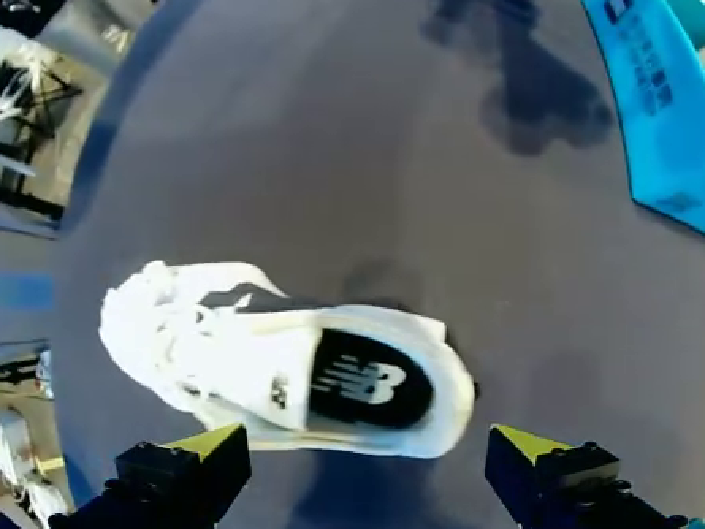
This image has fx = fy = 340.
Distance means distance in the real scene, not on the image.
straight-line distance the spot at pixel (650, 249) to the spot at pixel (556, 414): 7.7 in.
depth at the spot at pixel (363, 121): 10.9 in.
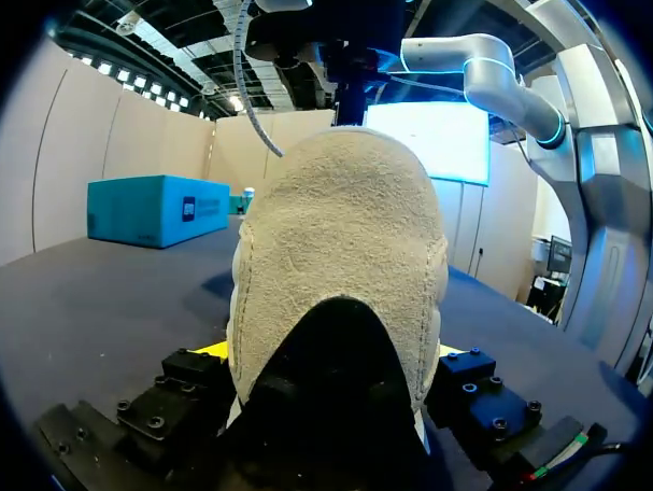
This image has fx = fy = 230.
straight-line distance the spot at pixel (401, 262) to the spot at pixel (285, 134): 100.1 in.
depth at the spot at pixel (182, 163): 84.7 in.
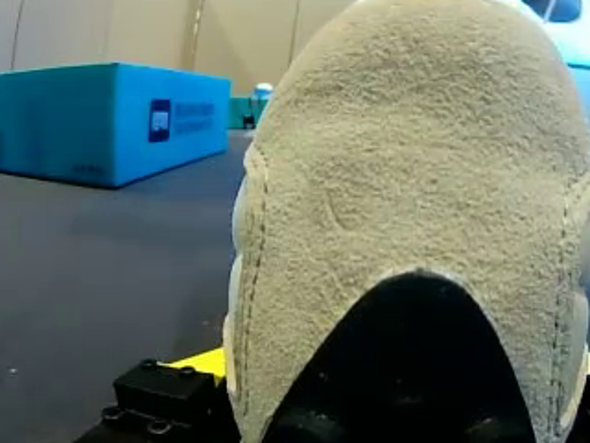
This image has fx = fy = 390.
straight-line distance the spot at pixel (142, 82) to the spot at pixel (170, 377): 17.1 in.
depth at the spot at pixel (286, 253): 3.1 in.
